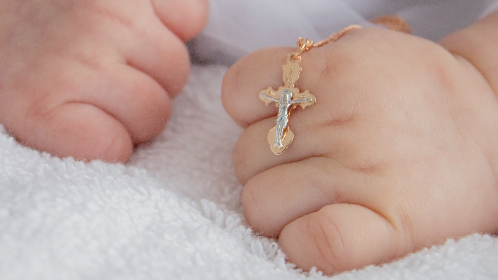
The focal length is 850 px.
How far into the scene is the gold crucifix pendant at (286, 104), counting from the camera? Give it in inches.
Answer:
5.7 in
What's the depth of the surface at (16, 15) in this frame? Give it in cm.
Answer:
16.3 cm
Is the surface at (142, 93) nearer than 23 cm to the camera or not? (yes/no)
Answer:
yes
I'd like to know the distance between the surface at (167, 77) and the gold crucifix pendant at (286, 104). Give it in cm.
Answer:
3.5 cm
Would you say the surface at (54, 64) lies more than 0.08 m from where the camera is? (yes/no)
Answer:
yes
